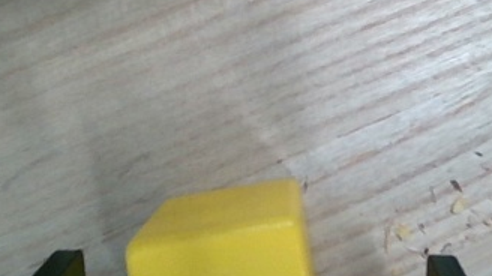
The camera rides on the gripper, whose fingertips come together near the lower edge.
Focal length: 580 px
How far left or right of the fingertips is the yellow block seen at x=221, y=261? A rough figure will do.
Just about 0.01m left.
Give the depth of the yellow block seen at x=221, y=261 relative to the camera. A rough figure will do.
Around 0.16m.
